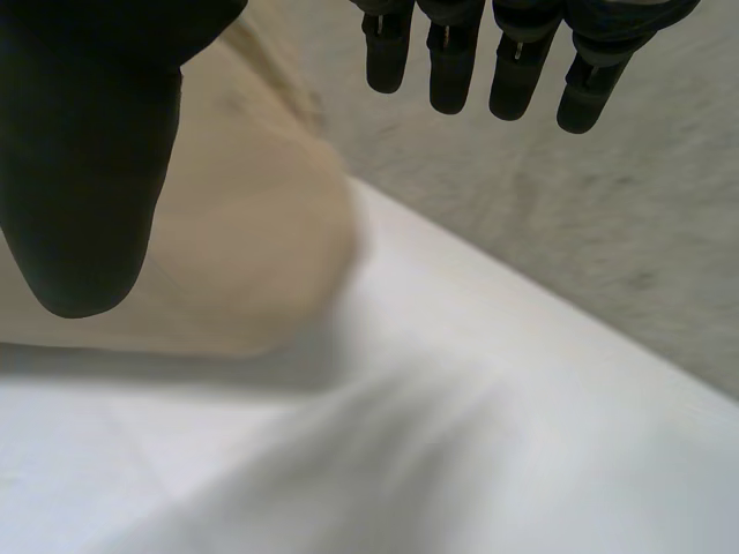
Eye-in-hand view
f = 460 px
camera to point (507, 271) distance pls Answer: In camera coordinates, point (507, 271) has a depth of 0.628 m.
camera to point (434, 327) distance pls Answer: In camera coordinates, point (434, 327) has a depth of 0.394 m.
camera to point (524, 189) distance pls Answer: In camera coordinates, point (524, 189) has a depth of 0.619 m.
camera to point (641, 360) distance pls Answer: In camera coordinates, point (641, 360) has a depth of 0.514 m.
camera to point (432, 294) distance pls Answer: In camera coordinates, point (432, 294) has a depth of 0.453 m.
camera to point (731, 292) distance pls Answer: In camera coordinates, point (731, 292) has a depth of 0.500 m.
